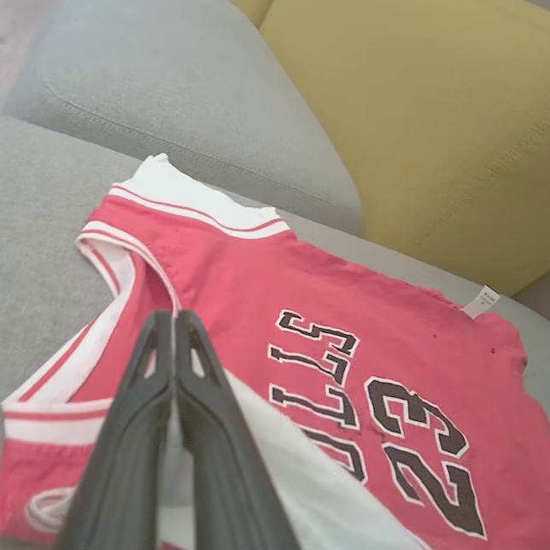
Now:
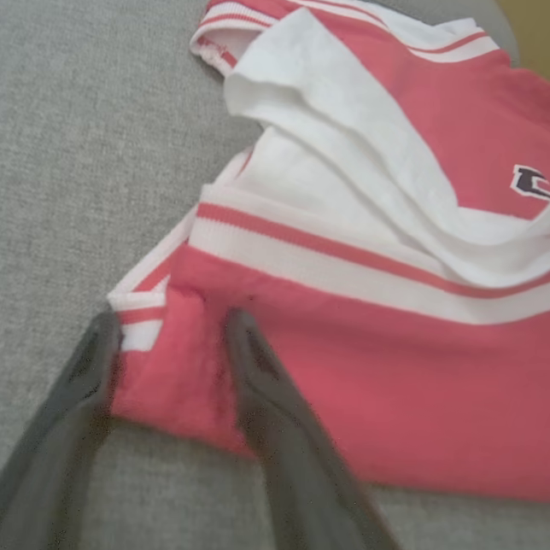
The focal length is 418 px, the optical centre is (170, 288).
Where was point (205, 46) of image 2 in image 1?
[83, 244]
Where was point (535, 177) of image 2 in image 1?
[293, 317]
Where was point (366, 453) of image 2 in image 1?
hidden
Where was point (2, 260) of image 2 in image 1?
out of view
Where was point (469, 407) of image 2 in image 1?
hidden
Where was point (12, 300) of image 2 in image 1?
out of view
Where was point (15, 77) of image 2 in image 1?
out of view
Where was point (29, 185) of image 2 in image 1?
out of view
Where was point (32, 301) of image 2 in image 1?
out of view
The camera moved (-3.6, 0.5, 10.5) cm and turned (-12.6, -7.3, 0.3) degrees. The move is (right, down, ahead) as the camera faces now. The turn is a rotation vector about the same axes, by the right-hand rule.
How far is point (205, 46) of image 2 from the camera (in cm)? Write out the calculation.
Same point in image 1: (83, 244)
Lens distortion: small
Without the rotation = (83, 244) rotated by (12.6, 7.3, -0.3) degrees = (134, 149)
Shift in y = 149 - 46 = 103 px
Pixels from centre = 149 - 288 = -139 px
Depth = (focal length * move down - pixels from centre * move ahead) / shift = (418 * 0.5 - (-139) * 10.5) / 103 = (209 - (-1459.5)) / 103 = 1668.5 / 103 = 16.2 cm
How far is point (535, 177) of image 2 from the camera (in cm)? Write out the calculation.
Same point in image 1: (293, 317)
Lens distortion: too large to triangulate
Depth ~ 18.7 cm
